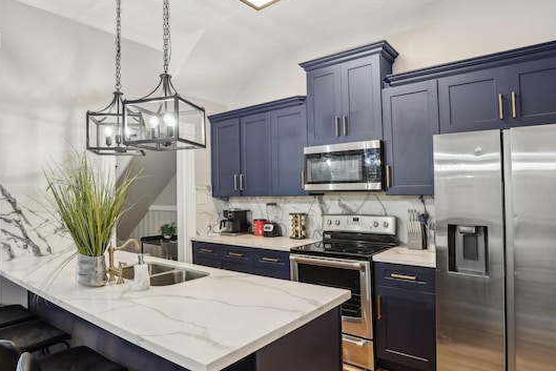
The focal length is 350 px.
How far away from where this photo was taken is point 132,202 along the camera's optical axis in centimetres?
548

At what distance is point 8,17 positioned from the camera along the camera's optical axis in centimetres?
266

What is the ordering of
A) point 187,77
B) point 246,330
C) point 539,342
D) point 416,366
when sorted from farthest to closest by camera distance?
point 187,77 > point 416,366 > point 539,342 > point 246,330

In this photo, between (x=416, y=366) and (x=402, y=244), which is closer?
(x=416, y=366)

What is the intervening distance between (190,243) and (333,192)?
1.66 metres

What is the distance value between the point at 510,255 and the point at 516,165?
52 centimetres

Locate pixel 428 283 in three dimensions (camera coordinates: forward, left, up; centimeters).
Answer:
(243, -103, -67)

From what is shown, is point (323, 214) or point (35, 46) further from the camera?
point (323, 214)

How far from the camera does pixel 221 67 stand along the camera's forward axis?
12.9 feet

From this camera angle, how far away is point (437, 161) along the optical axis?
2.32 m

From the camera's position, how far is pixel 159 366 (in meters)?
1.53

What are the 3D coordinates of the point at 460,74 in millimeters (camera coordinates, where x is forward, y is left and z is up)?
(2555, -1302, 793)

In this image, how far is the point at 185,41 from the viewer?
140 inches

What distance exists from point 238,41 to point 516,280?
124 inches

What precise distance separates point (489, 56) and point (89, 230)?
2.71 m

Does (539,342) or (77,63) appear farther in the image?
(77,63)

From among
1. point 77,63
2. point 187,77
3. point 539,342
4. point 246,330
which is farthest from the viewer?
point 187,77

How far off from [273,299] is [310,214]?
7.12 ft

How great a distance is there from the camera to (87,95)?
10.2 ft

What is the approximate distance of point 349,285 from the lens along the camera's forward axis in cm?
274

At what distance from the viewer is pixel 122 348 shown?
1.72m

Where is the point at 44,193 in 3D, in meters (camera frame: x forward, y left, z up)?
(2.83, 1.89, -0.07)

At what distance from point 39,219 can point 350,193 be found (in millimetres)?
2695
